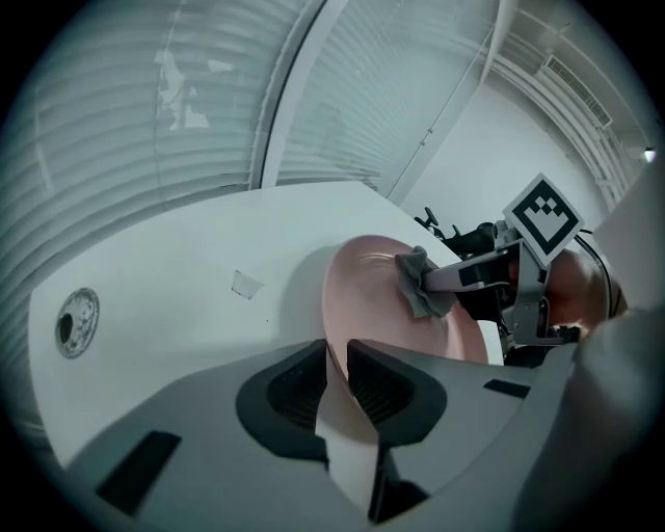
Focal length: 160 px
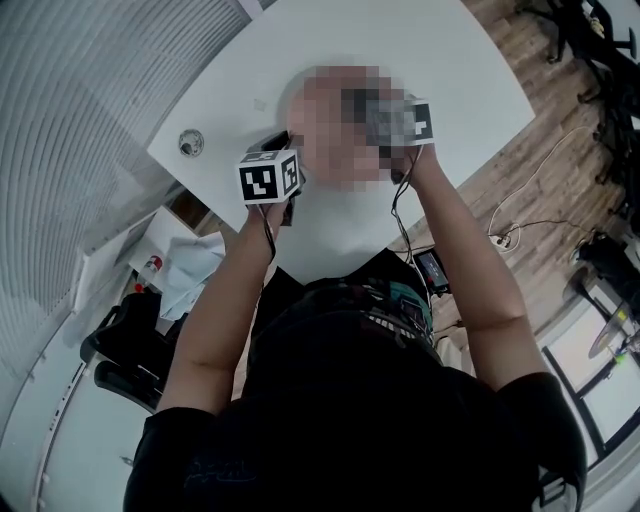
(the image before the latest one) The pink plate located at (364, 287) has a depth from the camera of 16.1 centimeters.
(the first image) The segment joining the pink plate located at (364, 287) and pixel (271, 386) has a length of 12.6 centimeters.
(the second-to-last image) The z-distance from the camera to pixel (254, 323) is 11.3 centimeters.
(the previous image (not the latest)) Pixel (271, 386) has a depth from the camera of 5.2 centimeters.
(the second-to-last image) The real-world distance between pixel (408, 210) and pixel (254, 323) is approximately 225.0 centimeters.
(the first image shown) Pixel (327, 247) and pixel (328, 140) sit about 28.7 centimeters from each other.
